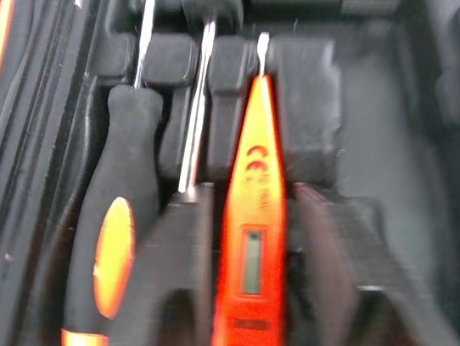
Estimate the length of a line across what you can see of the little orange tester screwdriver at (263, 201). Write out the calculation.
Actual size ≈ 1.6 cm
Edges: (228, 198), (286, 204)
Size in the image = √((286 − 228)² + (204 − 198)²) = 58 px
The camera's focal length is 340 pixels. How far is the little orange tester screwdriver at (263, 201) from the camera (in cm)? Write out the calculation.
Distance from the camera = focal length × actual size / size in the image = 340 × 1.6 / 58 = 9.4 cm
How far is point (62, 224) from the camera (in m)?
0.096
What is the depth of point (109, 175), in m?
0.099
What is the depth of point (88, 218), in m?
0.095
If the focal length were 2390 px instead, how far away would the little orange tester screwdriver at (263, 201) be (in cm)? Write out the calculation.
Distance from the camera = focal length × actual size / size in the image = 2390 × 1.6 / 58 = 65.9 cm
